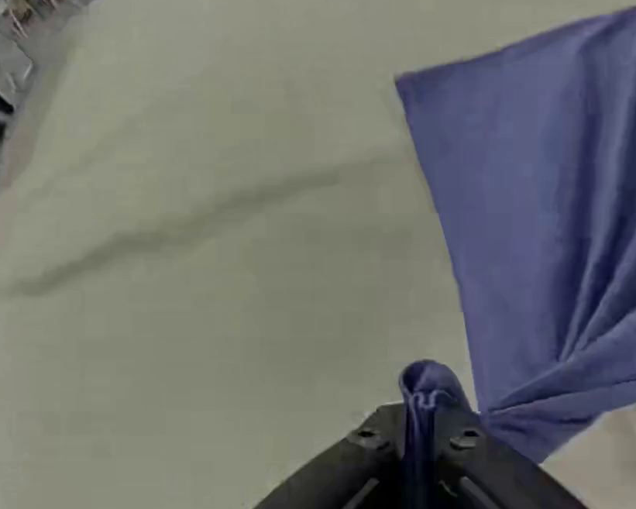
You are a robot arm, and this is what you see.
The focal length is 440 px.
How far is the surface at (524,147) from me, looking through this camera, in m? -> about 0.290 m
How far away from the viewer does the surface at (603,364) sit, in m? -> about 0.206 m
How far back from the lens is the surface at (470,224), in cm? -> about 28.8 cm
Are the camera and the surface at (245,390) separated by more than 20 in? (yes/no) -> no
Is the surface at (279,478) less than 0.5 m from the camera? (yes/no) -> yes
